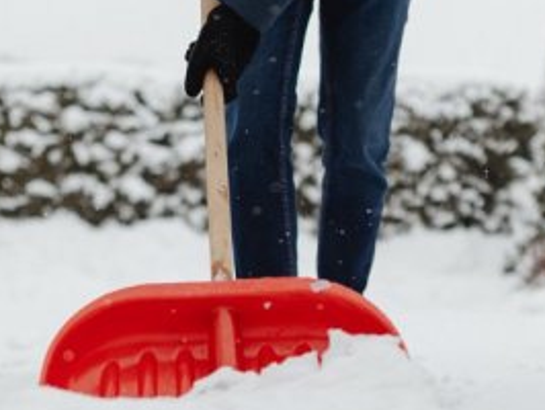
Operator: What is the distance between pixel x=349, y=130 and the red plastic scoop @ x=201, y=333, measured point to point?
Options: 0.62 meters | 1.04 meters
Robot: 0.62 meters
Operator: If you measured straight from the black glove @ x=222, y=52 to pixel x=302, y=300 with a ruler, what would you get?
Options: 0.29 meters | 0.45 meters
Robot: 0.45 meters
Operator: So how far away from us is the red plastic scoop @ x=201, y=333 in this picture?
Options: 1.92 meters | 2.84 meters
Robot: 1.92 meters
